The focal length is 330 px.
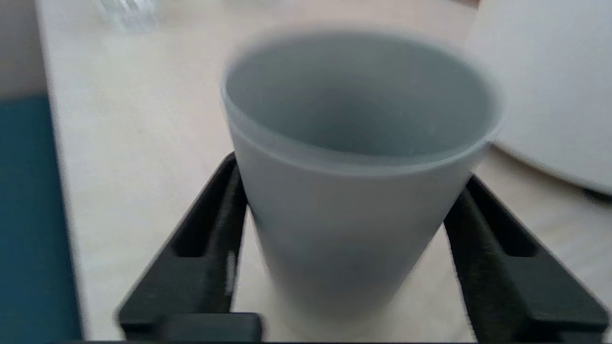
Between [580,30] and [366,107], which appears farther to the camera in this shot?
[580,30]

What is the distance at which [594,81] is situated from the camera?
0.19m

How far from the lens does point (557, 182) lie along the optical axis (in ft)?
0.82

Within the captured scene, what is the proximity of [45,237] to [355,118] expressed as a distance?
0.61 m

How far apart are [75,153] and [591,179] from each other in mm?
367

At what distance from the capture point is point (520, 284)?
7.1 cm

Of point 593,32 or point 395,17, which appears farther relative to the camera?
point 395,17

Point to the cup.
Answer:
(350, 190)

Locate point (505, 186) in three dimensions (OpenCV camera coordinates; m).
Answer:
(0.149, 0.011, 0.241)

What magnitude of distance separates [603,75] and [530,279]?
0.19m

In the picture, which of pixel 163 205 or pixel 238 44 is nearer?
pixel 163 205

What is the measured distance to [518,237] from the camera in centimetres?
8.7

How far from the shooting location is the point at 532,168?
0.850 ft

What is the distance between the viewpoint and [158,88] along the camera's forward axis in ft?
1.06

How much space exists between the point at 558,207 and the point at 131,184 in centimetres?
29.7

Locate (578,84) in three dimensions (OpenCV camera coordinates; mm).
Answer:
(167, -54, 197)

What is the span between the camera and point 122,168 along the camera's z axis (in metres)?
0.23

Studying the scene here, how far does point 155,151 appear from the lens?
0.821 feet
